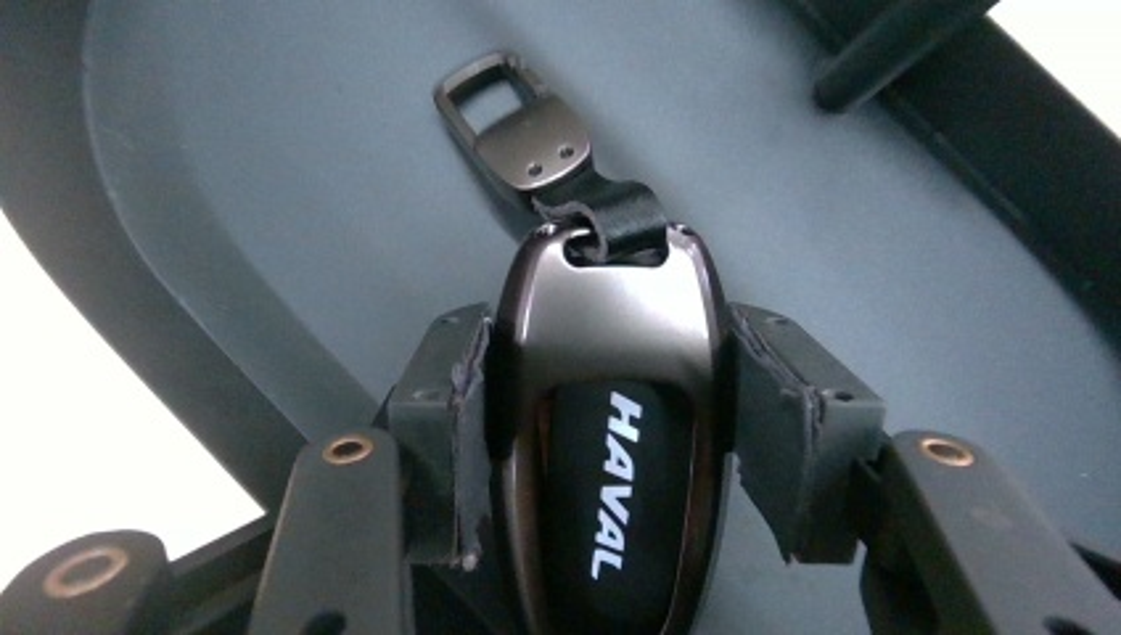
estimated width of the metal clasp at <530, 149> - 2.3 cm.
the metal clasp at <530, 149> camera range - 12.8 cm.
